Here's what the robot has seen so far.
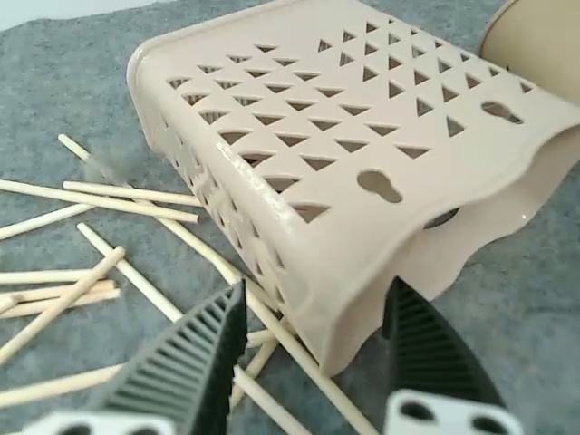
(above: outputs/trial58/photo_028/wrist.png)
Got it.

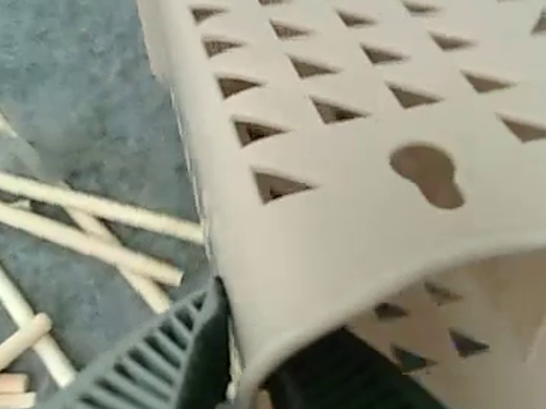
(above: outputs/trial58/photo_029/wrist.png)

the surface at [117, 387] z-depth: 9.8 cm
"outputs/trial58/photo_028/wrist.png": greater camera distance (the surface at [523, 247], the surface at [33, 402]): the surface at [523, 247]
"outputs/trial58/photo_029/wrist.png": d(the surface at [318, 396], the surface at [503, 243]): 3.5 cm
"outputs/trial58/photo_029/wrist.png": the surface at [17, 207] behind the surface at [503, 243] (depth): 13.8 cm
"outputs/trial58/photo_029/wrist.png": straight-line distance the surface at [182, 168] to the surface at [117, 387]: 15.7 cm
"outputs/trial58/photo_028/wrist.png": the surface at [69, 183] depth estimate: 25.6 cm
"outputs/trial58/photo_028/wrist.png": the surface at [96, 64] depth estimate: 35.0 cm
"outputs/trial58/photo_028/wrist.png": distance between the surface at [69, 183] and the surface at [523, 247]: 26.6 cm
